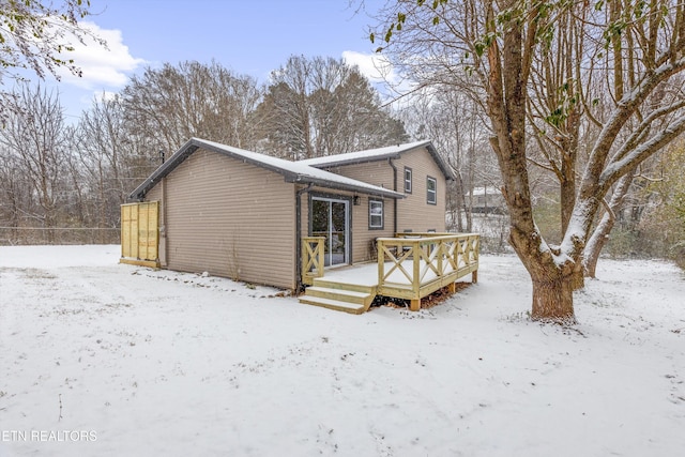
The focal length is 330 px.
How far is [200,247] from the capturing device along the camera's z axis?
33.4ft

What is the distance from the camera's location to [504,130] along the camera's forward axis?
211 inches

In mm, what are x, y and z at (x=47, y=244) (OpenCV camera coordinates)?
(-16950, 923, 18750)

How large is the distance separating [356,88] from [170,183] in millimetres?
14229

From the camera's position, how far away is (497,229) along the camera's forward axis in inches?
763

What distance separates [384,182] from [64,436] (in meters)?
10.9

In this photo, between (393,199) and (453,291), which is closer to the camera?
(453,291)

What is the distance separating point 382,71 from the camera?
660cm

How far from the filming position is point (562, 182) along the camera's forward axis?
8.26 metres

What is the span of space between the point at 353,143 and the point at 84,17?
65.3 ft

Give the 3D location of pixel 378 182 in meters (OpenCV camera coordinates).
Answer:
(1.36, -1.74, 12.36)

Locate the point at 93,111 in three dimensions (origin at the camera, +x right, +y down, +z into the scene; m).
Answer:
(-16.34, -7.66, 21.42)

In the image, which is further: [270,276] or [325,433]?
[270,276]

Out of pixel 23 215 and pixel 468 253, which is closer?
pixel 468 253

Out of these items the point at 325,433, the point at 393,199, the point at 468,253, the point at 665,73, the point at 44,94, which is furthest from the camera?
the point at 44,94

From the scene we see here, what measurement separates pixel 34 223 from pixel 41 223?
1.35 ft

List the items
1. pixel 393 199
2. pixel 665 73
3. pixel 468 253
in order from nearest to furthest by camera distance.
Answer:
pixel 665 73, pixel 468 253, pixel 393 199

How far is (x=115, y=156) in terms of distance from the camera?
71.0 feet

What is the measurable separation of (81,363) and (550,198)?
19.2 metres

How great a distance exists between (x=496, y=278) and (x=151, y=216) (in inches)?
474

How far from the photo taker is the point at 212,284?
885 cm

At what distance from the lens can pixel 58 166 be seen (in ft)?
67.4

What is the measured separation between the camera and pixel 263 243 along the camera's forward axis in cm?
853
